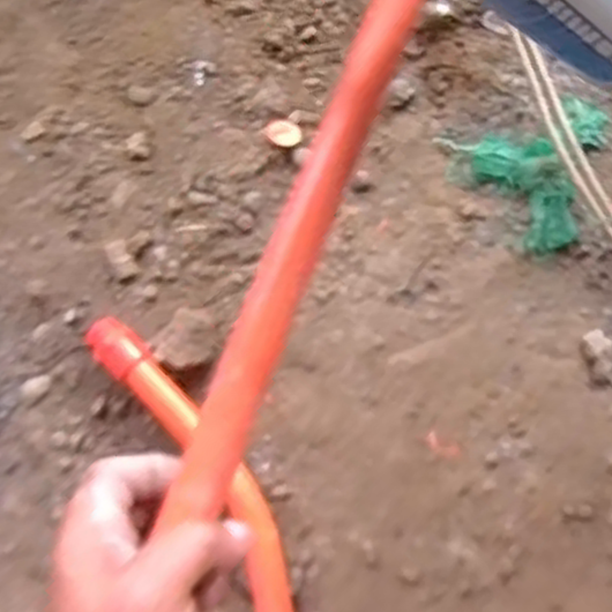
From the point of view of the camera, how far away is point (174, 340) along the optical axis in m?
0.69

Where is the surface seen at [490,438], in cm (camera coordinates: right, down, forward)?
(14.8, 10.6, 66.4)

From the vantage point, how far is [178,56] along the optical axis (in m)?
0.76

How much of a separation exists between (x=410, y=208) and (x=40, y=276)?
0.32 metres

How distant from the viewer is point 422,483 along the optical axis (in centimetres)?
66.3

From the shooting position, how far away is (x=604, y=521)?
0.64 m

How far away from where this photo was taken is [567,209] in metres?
0.68

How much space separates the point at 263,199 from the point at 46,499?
0.986ft

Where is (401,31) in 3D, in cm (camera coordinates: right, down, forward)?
(5.4, -15.6, 46.0)

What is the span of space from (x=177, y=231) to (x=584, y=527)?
411 mm

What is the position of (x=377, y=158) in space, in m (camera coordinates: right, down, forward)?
(0.062, -0.129, 0.718)

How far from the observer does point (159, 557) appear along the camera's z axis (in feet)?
1.16

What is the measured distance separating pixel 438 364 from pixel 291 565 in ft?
0.64

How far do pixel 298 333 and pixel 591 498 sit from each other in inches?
10.45

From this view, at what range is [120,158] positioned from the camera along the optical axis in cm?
74.3

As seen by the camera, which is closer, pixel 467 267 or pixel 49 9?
pixel 467 267

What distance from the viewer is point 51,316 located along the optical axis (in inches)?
28.65

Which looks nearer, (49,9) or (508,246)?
(508,246)

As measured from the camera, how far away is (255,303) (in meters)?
0.42

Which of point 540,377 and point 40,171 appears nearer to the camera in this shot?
point 540,377

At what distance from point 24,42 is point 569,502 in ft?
2.04
